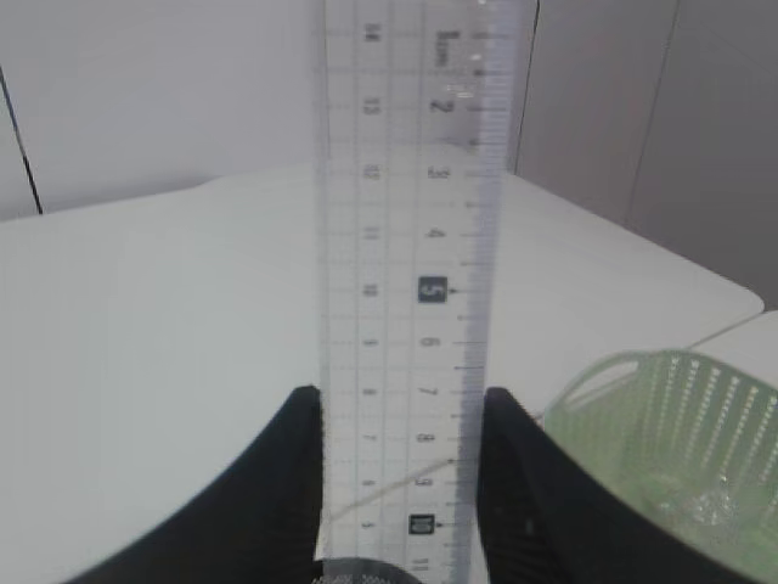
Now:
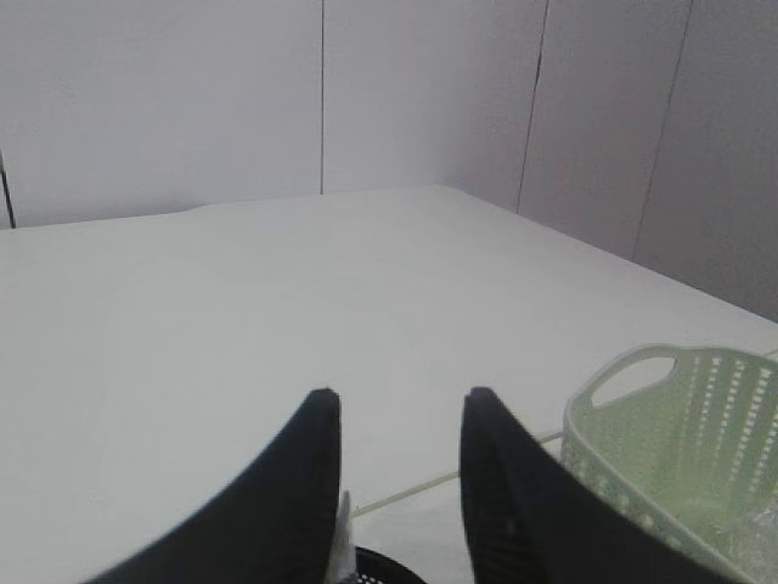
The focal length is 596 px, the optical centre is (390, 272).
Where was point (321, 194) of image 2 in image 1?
[323, 159]
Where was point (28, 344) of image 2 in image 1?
[75, 338]
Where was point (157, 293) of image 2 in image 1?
[182, 280]
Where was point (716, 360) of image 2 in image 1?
[675, 360]
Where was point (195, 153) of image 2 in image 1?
[203, 129]
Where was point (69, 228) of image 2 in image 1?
[92, 209]
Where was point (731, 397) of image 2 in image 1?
[687, 390]
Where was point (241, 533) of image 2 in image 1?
on the gripper
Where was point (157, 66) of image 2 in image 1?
[162, 46]
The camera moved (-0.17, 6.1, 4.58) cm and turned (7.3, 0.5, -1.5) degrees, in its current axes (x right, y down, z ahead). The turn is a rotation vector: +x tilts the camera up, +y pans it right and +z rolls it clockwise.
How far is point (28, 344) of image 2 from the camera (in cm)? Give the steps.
Match in image 1: (75, 338)
Lens distortion: small
With the camera's turn undone = (75, 338) rotated by (-7.3, -0.5, 1.5) degrees = (59, 408)
Disparity in y = 408 - 344 = 64 px
Pixels from centre = 408 - 272 = 136 px
Depth = (focal length * move down - pixels from centre * move ahead) / disparity = (596 * 6.1 - 136 * 4.58) / 64 = (3635.6 - 622.88) / 64 = 3012.72 / 64 = 47.1 cm
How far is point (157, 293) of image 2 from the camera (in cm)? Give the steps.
Match in image 1: (182, 280)
Lens distortion: small
With the camera's turn undone = (182, 280) rotated by (-7.3, -0.5, 1.5) degrees = (173, 351)
Disparity in y = 351 - 293 = 58 px
Pixels from centre = 351 - 272 = 79 px
Depth = (focal length * move down - pixels from centre * move ahead) / disparity = (596 * 6.1 - 79 * 4.58) / 58 = (3635.6 - 361.82) / 58 = 3273.78 / 58 = 56.4 cm
